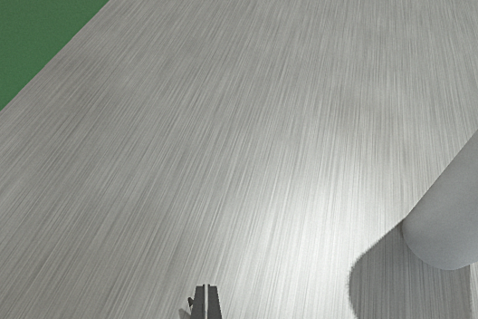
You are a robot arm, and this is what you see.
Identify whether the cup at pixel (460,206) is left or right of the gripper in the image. Right
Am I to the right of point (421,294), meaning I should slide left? No
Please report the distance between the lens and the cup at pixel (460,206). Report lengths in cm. 20.3 centimeters
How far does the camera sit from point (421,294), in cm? 23.5 centimeters
